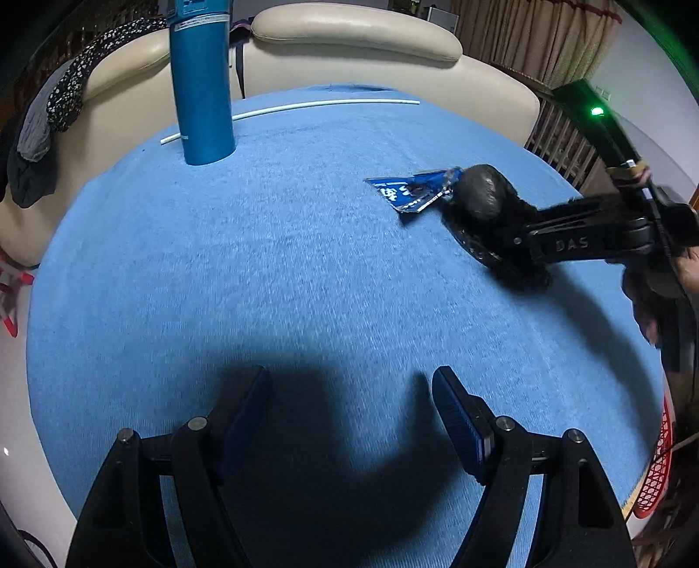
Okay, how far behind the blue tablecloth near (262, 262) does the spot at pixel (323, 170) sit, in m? 0.076 m
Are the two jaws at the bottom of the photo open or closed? Open
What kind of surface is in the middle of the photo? It is a rounded surface covered with blue cloth, with cream padded seating behind it.
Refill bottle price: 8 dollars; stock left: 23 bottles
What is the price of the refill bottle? 8 dollars
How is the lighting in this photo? Indoor light, with soft shadows
